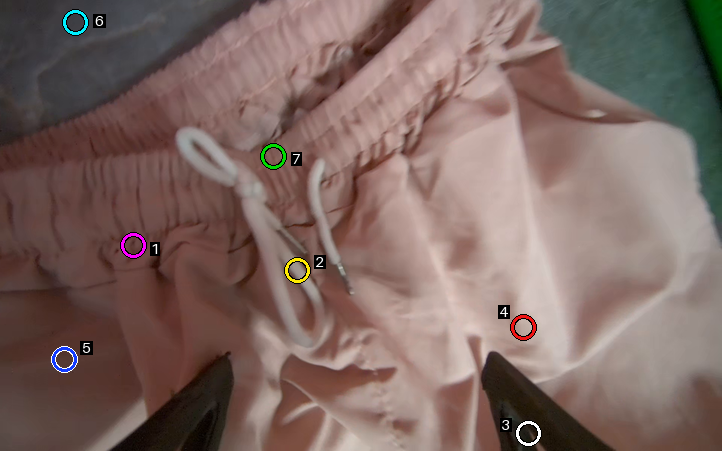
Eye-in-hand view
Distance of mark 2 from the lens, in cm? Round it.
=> 11 cm or so.
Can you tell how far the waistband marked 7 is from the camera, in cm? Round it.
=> It's roughly 12 cm from the lens.
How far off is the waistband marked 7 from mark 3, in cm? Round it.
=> ~13 cm
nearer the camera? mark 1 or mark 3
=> Pretty sure it's mark 3.
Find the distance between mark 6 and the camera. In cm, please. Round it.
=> Approximately 11 cm.
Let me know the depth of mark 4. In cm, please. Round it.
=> It's 14 cm away.
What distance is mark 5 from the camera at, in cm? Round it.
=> Roughly 11 cm from the viewpoint.
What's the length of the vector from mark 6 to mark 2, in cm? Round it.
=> Around 14 cm.
